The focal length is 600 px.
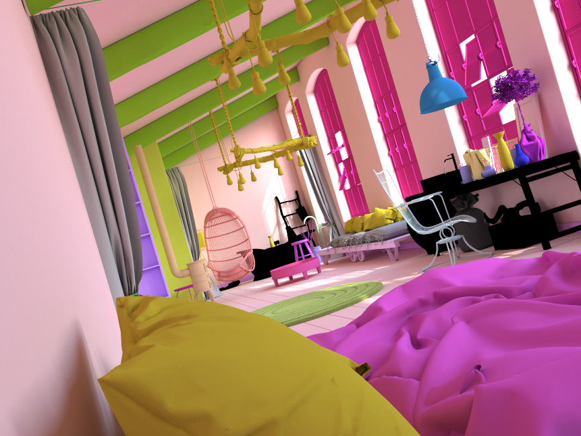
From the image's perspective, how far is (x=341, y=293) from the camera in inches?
253

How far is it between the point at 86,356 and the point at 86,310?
40cm

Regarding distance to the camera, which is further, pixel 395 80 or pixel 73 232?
pixel 395 80

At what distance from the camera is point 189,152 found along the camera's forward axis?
1402cm

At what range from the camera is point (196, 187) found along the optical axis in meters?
14.2

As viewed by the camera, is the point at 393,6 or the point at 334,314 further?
the point at 393,6

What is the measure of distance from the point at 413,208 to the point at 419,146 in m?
1.15

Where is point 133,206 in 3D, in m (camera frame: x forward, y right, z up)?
(4.06, -1.07, 0.08)

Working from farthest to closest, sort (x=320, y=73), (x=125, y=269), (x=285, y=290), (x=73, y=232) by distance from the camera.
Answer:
(x=320, y=73)
(x=285, y=290)
(x=125, y=269)
(x=73, y=232)

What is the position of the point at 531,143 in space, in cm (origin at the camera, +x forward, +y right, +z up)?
(590, 235, 72)

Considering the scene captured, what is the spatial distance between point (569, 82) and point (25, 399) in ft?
20.1

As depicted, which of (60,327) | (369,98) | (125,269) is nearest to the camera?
(60,327)

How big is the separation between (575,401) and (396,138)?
28.9 ft

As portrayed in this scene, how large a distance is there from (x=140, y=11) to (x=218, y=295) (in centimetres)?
728

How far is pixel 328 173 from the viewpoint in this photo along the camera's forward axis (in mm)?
12627

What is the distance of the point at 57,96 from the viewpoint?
158 inches

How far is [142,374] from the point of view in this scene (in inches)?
31.7

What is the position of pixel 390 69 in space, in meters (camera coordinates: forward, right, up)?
(8.92, 1.47, 2.19)

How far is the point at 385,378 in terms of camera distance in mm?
1710

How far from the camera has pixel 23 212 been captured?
1.37 m

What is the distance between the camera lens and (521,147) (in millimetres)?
5992

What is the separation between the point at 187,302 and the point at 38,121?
137 cm
